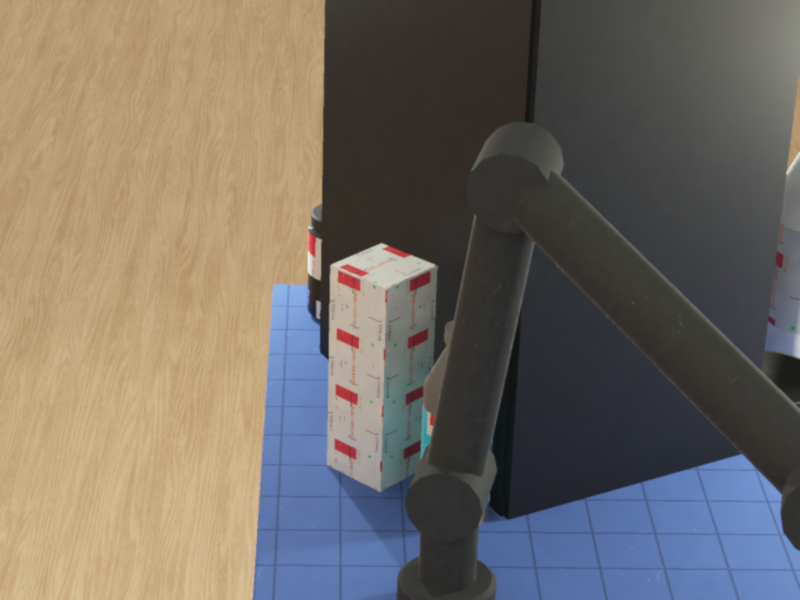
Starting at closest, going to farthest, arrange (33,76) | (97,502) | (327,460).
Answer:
(327,460), (97,502), (33,76)

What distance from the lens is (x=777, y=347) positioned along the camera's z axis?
2.016 metres

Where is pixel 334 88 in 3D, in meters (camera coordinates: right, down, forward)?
(-0.062, -0.200, 1.872)

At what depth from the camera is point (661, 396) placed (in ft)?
5.818

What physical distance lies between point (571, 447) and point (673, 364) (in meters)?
0.445

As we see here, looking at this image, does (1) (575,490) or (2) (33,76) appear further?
(2) (33,76)

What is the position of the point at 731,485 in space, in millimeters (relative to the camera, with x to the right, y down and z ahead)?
(302, 169, 1805)

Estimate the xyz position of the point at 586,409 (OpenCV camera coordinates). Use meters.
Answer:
(0.163, 0.096, 1.734)

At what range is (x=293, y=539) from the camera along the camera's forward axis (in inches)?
67.01

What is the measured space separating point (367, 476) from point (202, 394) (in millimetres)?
1496

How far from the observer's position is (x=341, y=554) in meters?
1.683

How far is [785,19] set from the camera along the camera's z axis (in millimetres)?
1666

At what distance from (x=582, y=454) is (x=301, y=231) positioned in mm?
2140

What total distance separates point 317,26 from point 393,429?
3333mm

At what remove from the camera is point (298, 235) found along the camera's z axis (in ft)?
12.564

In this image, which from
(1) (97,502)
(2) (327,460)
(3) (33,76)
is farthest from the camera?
(3) (33,76)

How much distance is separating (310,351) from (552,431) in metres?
0.374

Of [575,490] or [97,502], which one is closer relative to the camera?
[575,490]

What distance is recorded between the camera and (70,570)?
277.6 cm

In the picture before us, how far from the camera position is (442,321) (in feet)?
5.808

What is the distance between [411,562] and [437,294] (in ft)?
0.884

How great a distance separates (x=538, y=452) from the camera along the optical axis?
1726mm

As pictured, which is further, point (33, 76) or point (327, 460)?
point (33, 76)
